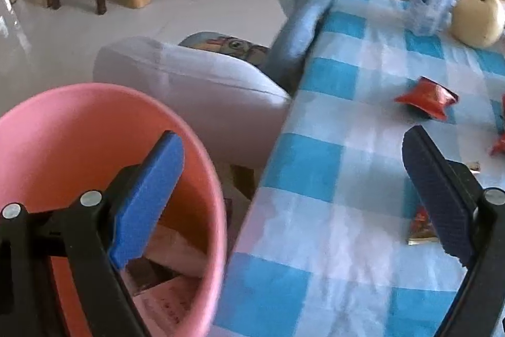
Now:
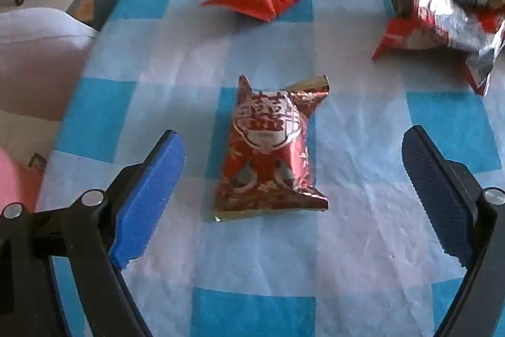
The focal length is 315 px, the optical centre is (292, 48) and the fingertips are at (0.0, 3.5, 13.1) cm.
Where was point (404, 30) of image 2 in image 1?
out of view
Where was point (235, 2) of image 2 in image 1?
[420, 103]
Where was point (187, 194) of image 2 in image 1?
[388, 227]
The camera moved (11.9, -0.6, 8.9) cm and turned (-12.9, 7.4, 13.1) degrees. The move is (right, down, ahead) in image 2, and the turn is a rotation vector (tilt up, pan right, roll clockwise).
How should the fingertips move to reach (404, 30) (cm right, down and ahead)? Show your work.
In image 1: out of view, so can't triangulate
Depth ≈ 18.5 cm
Right of the camera ≈ 6.9 cm
Down from the camera ≈ -1.1 cm
Offset = (right, down, depth) - fingertips = (6.9, -1.1, 18.5) - (0.0, 3.5, 13.1) = (6.9, -4.6, 5.4) cm
Is that point where the fingertips would close? no
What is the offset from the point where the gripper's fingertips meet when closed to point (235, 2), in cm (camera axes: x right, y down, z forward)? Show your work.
In image 1: (420, 103)
Lens distortion: too large to triangulate
Depth ≈ 19.2 cm
Right of the camera = (x - centre x) * depth / focal length = (235 - 292) * 19.2 / 315 = -3.5 cm
Down from the camera = (y - centre y) * depth / focal length = (2 - 48) * 19.2 / 315 = -2.8 cm
Offset = (right, down, depth) - fingertips = (-3.5, -2.8, 19.2) - (0.0, 3.5, 13.1) = (-3.5, -6.3, 6.1) cm
Is that point where the fingertips would close? no
